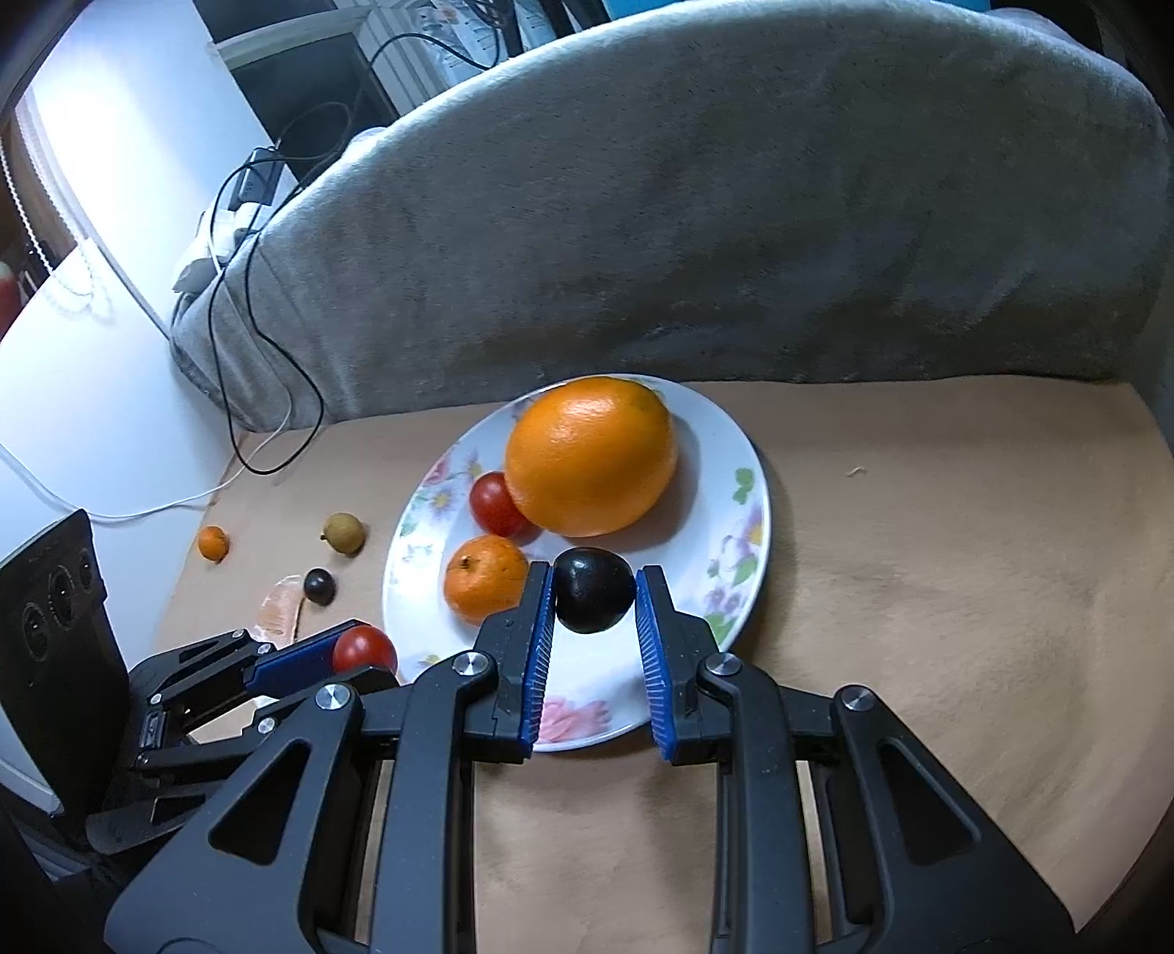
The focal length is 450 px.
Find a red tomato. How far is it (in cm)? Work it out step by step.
Pixel: (495, 503)
Edge pixels: (479, 478), (510, 536)
Apparent size = √((510 − 479)² + (536 − 478)²) = 66 px
Real size ≈ 3.2 cm
Depth = focal length × real size ÷ apparent size = 450 × 3.2 ÷ 66 = 21.8 cm
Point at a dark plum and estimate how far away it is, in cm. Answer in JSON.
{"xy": [593, 589], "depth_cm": 11.5}
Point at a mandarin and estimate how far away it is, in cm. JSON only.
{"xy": [483, 585], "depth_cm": 17.7}
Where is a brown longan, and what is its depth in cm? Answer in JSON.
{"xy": [344, 531], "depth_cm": 25.8}
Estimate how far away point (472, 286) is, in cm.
22.3
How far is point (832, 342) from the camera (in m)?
0.193
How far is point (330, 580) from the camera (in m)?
0.253
